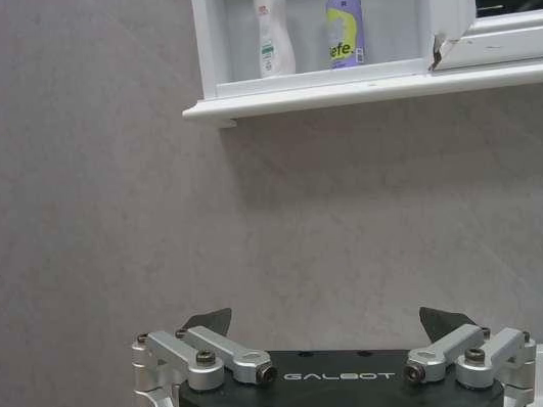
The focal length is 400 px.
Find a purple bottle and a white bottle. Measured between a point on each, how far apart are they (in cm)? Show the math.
Purple bottle: at (343, 10), depth: about 48.8 cm
White bottle: at (275, 51), depth: about 50.1 cm
Offset in the image plane: about 9.5 cm
Depth offset = 50.1 - 48.8 = 1.3 cm
Straight-line distance = sqrt(offset in the image plane^2 + depth offset^2) = sqrt(9.5^2 + 1.3^2) = 9.6 cm
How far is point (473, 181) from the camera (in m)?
0.569
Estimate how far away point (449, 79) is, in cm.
44.3
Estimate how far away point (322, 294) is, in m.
0.620
